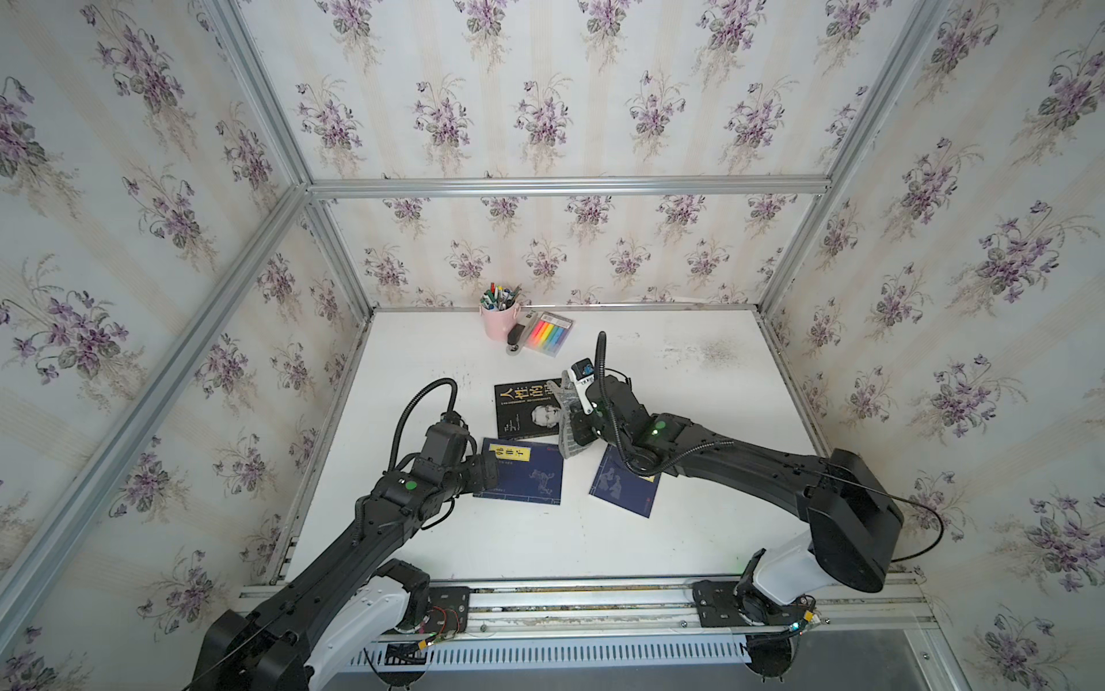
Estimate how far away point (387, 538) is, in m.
0.526
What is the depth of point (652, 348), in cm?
115.0
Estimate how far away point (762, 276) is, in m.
1.212
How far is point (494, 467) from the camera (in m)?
0.765
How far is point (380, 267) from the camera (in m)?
1.168
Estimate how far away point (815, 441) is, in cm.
100.1
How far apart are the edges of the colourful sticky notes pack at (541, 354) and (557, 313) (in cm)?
13.8
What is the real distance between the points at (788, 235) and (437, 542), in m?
1.254
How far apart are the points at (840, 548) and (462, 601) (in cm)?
61.3
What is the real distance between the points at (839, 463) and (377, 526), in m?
0.547
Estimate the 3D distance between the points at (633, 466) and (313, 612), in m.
0.423
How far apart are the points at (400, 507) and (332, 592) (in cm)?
12.1
